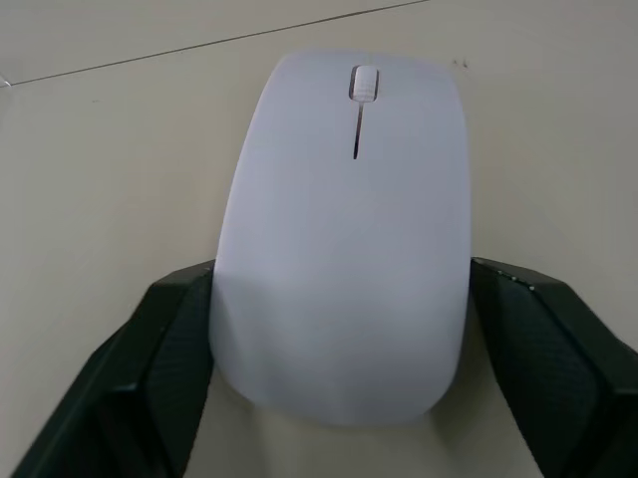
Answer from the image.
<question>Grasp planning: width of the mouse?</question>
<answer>approx. 57 millimetres</answer>
